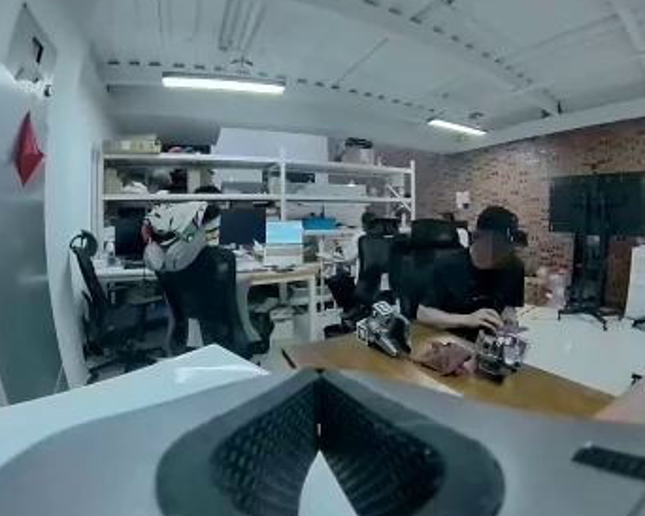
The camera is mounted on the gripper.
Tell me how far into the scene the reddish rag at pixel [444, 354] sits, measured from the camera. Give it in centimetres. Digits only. 79.1
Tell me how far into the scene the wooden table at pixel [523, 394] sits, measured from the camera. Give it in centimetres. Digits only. 62.0
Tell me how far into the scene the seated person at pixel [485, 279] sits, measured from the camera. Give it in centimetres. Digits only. 124.5
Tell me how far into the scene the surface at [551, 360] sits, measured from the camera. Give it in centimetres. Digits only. 201.6
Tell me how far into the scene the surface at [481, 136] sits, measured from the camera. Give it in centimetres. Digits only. 429.1
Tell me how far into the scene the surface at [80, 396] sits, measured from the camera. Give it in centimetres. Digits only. 20.5
